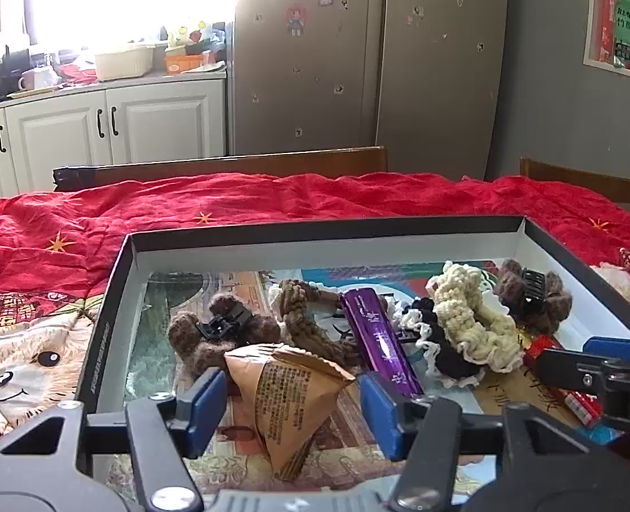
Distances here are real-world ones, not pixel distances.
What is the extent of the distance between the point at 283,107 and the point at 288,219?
3.059ft

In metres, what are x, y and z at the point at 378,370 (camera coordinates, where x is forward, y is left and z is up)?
(0.195, -0.031, -0.054)

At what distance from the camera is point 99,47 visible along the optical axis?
1374mm

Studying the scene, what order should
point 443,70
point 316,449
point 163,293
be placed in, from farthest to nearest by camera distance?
point 443,70 > point 163,293 > point 316,449

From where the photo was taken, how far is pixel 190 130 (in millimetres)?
1512

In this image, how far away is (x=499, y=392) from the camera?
0.672 ft

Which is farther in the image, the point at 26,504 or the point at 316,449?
the point at 316,449

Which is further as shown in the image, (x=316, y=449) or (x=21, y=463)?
(x=316, y=449)

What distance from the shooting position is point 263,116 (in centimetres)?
121.2

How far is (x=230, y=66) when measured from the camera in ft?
3.91

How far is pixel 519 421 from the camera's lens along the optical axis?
0.272ft

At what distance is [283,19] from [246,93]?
24.9 cm

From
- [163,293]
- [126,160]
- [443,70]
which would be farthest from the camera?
[126,160]

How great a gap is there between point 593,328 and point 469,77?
1263 mm

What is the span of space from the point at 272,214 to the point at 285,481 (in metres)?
0.26

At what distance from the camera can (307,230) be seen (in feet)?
0.97

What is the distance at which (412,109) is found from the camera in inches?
50.86

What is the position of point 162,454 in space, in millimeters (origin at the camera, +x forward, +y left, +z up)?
(72, 30, -39)

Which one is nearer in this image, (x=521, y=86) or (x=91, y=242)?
(x=91, y=242)

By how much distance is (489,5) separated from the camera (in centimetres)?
116.4

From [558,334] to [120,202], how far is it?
0.41m

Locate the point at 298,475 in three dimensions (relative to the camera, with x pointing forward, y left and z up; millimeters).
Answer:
(159, 6, -92)

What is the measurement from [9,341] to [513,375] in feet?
1.02
